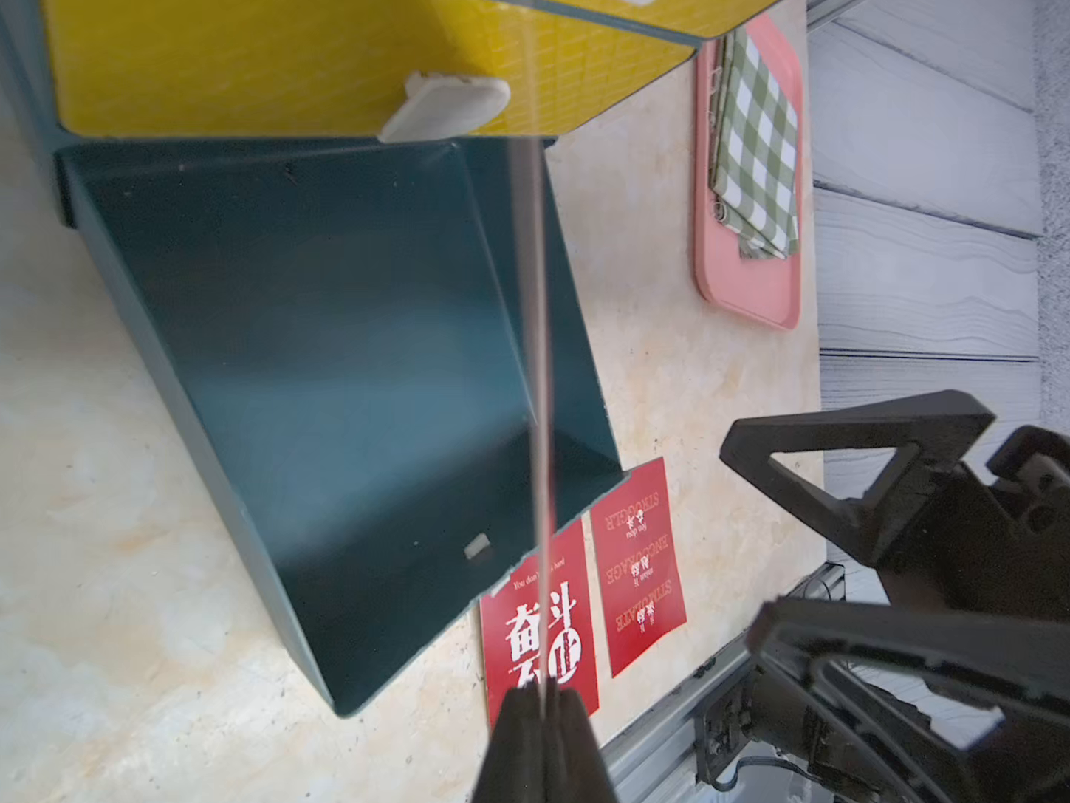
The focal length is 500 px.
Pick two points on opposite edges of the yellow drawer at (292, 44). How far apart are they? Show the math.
True span ~ 15.8 cm
Edges: (49, 44), (682, 44)
Span in pixels = 682 - 49 = 633 px
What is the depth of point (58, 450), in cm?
17.4
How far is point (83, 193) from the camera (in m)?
0.14
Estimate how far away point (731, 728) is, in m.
0.46
